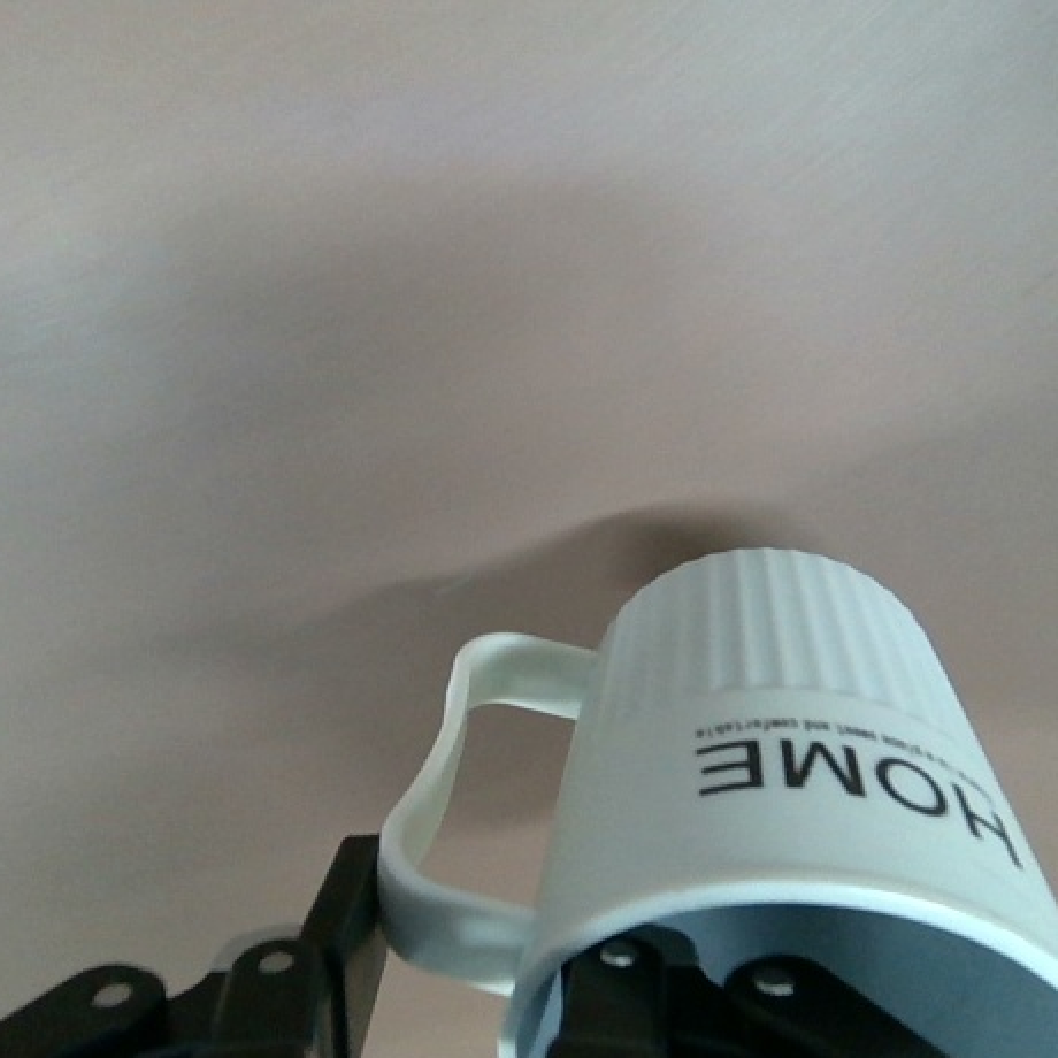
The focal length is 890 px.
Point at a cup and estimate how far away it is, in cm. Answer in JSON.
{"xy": [783, 792], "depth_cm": 11.9}
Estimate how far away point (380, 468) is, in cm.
23.6
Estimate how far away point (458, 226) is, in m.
0.21
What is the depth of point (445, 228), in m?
0.21
